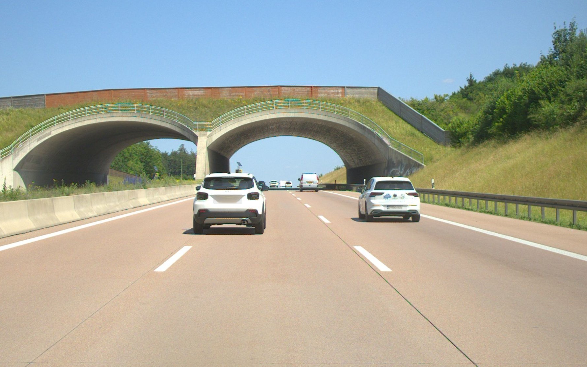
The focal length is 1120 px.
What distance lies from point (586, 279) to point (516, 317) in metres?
4.63

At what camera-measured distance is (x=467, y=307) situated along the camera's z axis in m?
12.7

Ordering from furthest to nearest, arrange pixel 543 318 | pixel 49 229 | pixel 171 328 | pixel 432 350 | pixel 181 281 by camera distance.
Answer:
1. pixel 49 229
2. pixel 181 281
3. pixel 543 318
4. pixel 171 328
5. pixel 432 350

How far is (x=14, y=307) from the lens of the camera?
12.3 meters

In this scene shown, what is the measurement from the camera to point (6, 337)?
33.2ft

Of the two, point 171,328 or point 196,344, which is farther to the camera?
point 171,328

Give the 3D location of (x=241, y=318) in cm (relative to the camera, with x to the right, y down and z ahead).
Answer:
(-54, 138, 1158)

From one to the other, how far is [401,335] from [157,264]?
830 centimetres

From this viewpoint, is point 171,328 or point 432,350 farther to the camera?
point 171,328

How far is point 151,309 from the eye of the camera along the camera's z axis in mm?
12311

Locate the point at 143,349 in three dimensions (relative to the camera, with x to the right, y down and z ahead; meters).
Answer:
(-1.28, 1.40, 9.59)

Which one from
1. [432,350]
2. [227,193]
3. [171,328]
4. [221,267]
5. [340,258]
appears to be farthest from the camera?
[227,193]

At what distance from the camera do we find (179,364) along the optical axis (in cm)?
881

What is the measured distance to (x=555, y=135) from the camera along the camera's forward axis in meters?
76.3

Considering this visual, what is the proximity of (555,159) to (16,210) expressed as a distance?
3991 centimetres

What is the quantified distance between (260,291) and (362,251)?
7.38m

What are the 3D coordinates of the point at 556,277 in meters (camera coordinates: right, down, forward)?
(3.80, 1.35, 16.28)

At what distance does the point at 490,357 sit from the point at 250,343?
2.08 m

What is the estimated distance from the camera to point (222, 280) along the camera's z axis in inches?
610

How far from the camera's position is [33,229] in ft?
94.0

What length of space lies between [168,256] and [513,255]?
620 cm

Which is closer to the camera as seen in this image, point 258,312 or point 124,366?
point 124,366

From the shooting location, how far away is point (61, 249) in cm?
2141
